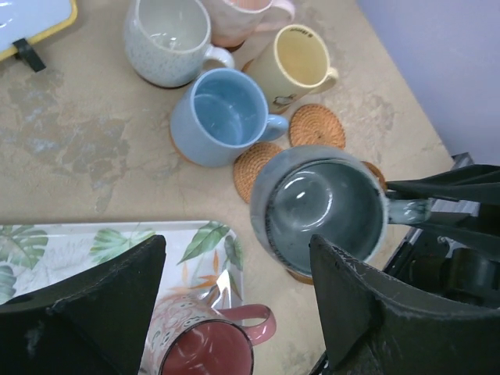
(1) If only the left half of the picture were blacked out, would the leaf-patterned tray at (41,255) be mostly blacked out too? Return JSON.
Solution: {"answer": "yes"}
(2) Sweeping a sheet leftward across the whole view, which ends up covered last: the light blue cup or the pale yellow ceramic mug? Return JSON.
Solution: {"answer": "the light blue cup"}
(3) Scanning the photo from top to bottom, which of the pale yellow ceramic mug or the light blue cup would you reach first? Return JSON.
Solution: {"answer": "the pale yellow ceramic mug"}
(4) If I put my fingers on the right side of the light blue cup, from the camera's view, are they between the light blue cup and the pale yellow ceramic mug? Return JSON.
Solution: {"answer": "yes"}
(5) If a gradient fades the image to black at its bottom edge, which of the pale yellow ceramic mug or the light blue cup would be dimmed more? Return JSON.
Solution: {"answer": "the light blue cup"}
